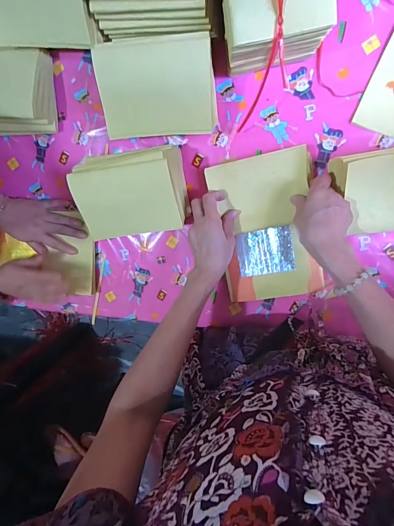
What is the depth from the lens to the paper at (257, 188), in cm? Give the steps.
Edges: (206, 185), (310, 160)
Physical size across the view ≈ 17.0 cm
Size in the image = √((310 - 206)² + (185 - 160)²) = 107 px
Focal length ≈ 320 px
Distance = focal length × physical size / size in the image = 320 × 17.0 / 107 = 50.8 cm
